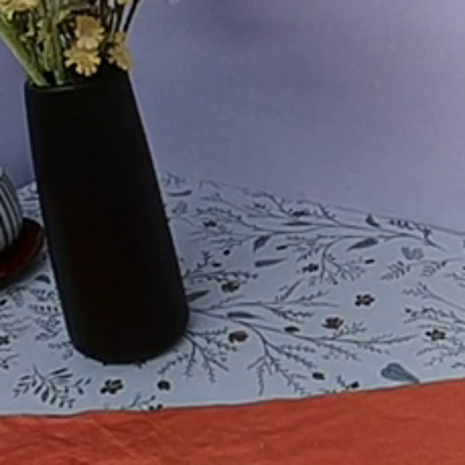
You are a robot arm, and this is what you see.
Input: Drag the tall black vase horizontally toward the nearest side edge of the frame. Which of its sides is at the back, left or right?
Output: right
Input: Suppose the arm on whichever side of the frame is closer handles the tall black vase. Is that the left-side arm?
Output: yes
